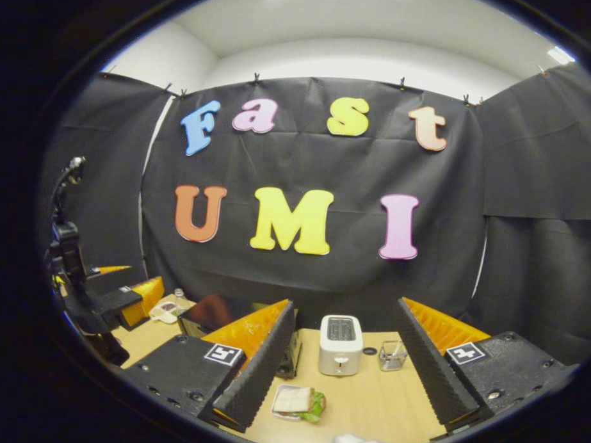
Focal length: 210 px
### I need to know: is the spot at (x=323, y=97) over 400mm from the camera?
yes

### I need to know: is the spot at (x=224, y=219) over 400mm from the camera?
yes

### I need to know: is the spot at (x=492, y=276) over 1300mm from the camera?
no

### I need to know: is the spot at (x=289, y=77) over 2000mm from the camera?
no

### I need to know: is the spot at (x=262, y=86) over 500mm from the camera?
yes

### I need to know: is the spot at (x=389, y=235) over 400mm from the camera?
yes

